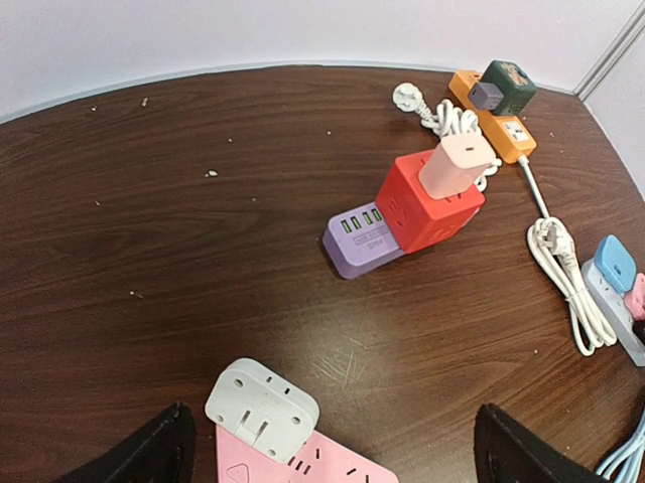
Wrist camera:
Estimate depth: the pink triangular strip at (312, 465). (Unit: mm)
The depth is 203 mm.
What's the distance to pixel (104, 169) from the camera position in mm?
308 mm, roughly.
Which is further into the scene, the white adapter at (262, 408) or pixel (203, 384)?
Pixel (203, 384) is the more distant one.
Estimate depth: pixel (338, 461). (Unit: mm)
Looks like 208 mm.
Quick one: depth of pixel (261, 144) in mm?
Roughly 351 mm.
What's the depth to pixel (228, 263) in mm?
Pixel (228, 263) sits about 290 mm away.
